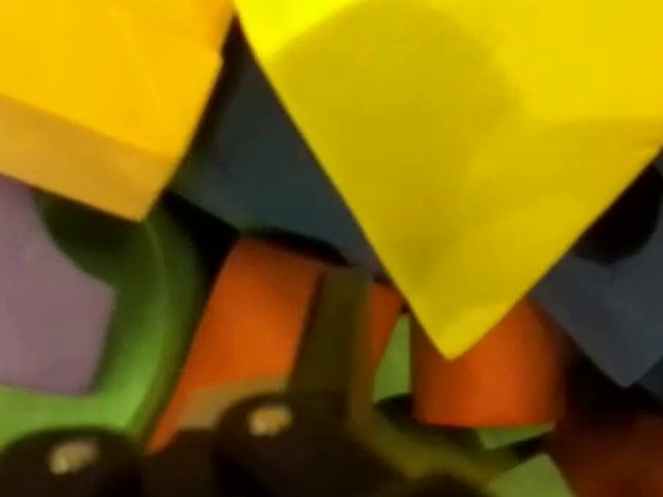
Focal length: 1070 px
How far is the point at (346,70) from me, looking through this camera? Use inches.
5.4 inches

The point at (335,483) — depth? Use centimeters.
10.4 centimeters

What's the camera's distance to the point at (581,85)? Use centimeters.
14.8 centimeters

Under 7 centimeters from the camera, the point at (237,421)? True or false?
false

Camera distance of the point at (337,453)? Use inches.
4.3 inches

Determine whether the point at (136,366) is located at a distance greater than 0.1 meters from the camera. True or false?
true

